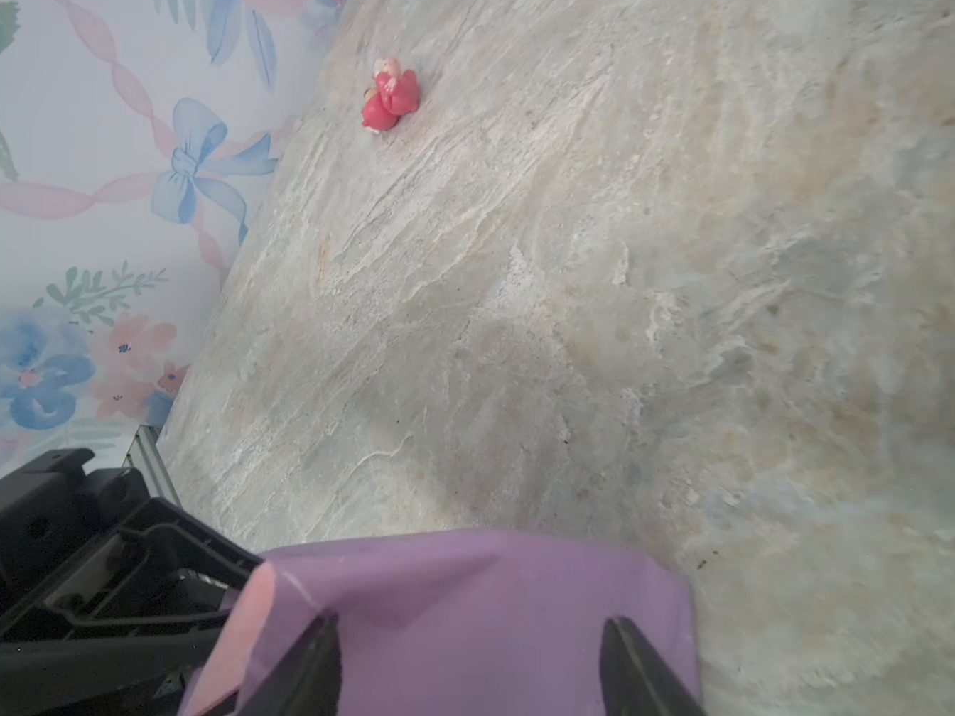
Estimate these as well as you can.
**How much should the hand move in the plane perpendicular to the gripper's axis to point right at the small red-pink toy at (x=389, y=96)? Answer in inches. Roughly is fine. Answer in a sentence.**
You'd go 3 inches left and 4 inches up.

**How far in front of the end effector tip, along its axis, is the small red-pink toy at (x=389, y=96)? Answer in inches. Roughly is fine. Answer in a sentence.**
The small red-pink toy at (x=389, y=96) is 16 inches ahead.

